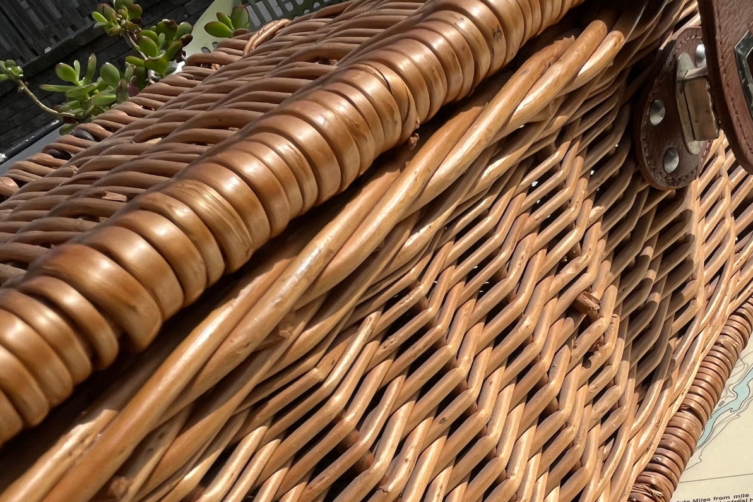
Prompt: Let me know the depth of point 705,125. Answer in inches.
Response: 12.8 in

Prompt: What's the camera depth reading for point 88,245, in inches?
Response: 8.9 in

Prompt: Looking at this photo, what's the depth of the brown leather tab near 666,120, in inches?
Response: 12.9 in

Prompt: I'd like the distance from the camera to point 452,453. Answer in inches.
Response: 11.5 in

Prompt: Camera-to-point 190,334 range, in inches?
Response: 9.3 in

